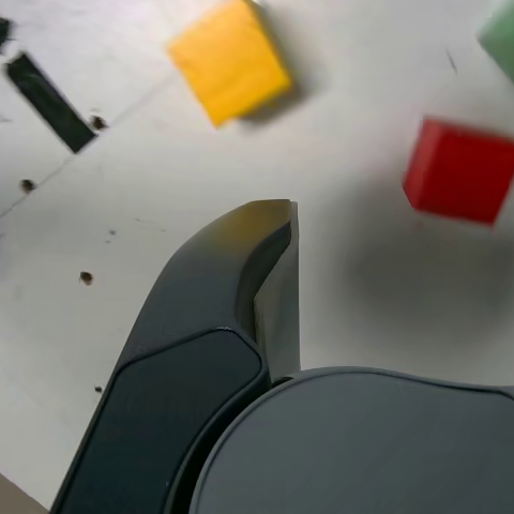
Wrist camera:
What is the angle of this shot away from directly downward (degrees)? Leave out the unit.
27
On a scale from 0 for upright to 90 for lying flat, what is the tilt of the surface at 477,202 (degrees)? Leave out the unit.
85
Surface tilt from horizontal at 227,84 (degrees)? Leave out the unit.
2
